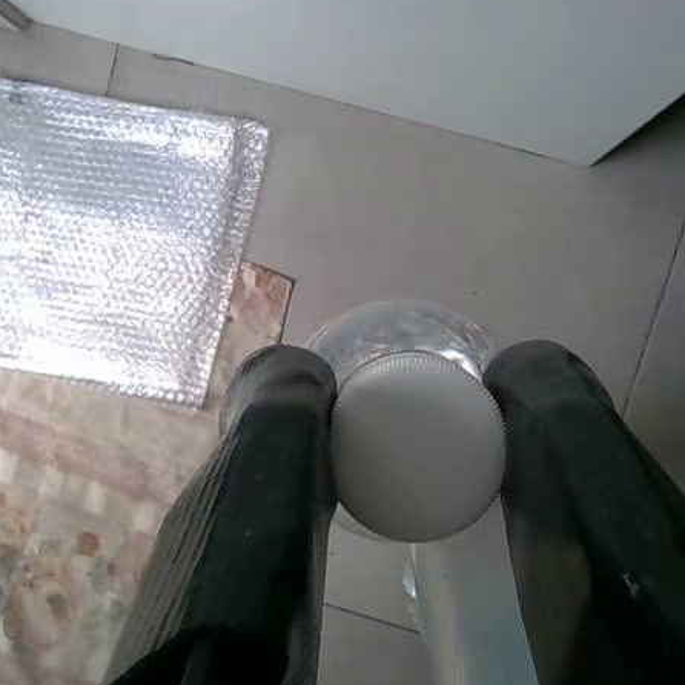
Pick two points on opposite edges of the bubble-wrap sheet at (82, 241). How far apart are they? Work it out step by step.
Real size ≈ 27.9 cm
Opposite edges: (58, 374), (109, 101)
Apparent size = √((109 − 58)² + (374 − 101)²) = 278 px
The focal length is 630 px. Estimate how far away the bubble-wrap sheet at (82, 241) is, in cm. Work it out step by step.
Distance = focal length × real size / apparent size = 630 × 27.9 / 278 = 63.2 cm
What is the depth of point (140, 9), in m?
0.506
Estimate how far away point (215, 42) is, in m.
0.534
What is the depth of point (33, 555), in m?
0.673
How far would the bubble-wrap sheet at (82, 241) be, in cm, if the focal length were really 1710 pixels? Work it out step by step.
Distance = focal length × real size / apparent size = 1710 × 27.9 / 278 = 171.6 cm
